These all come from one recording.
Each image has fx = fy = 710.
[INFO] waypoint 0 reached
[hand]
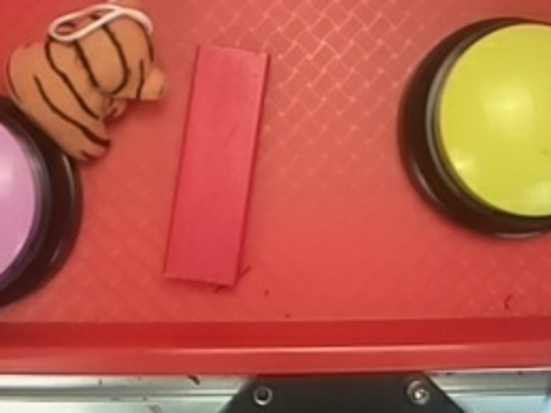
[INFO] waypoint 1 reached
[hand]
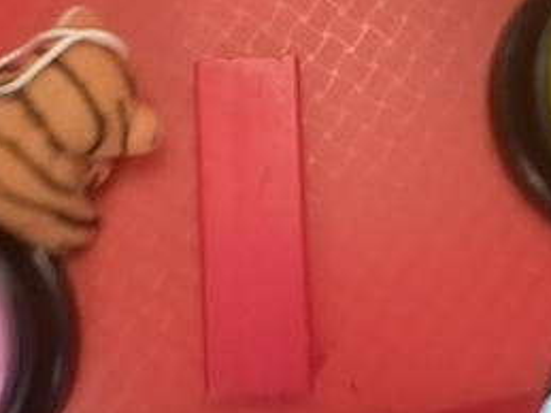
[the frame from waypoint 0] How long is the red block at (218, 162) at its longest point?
It comes to about 9.5 centimeters.
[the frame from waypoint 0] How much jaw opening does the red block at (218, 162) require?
That'd be about 2.8 centimeters.
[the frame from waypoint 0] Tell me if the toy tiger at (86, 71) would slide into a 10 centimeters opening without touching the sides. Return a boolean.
true
